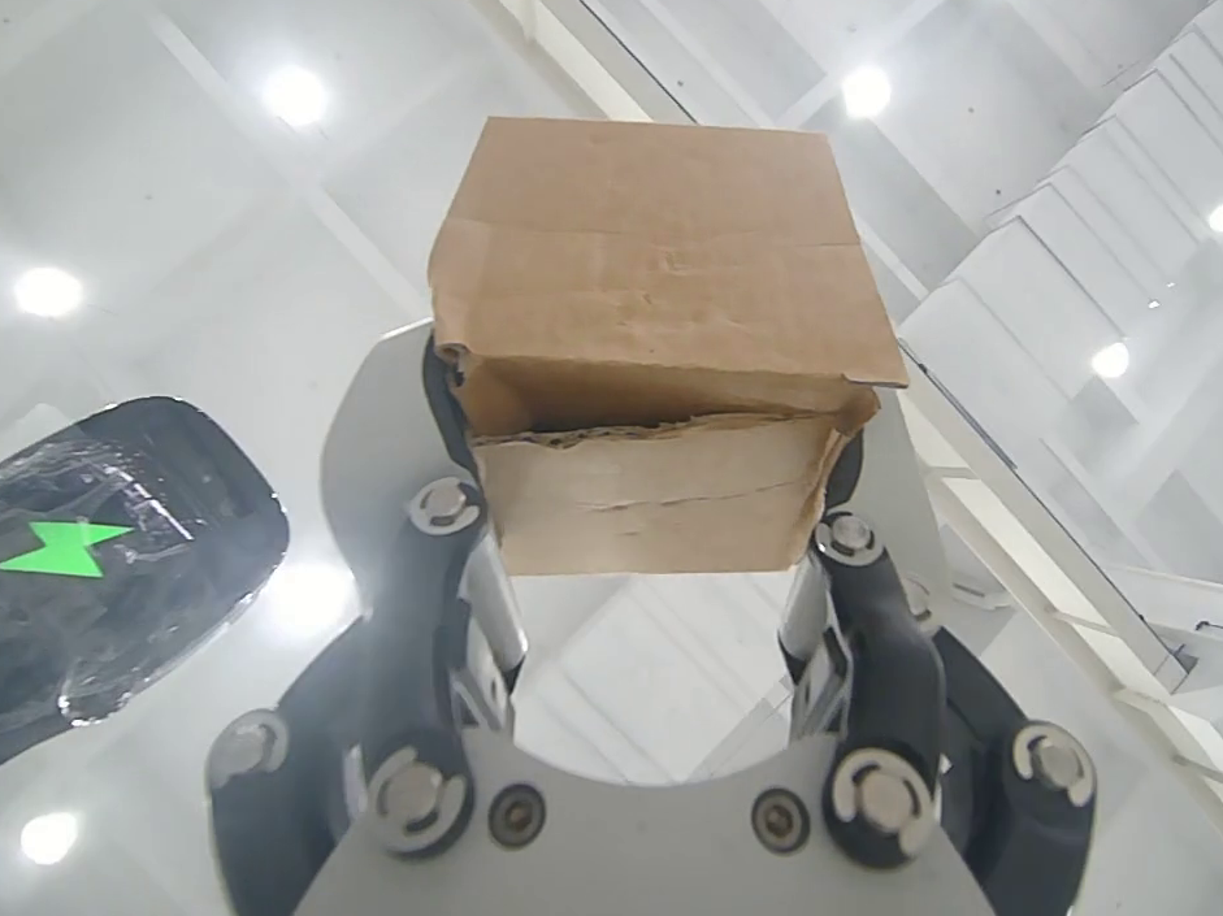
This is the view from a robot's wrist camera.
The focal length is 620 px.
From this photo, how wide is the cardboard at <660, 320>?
7.5 centimetres.

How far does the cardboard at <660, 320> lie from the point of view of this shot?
10.4 centimetres.

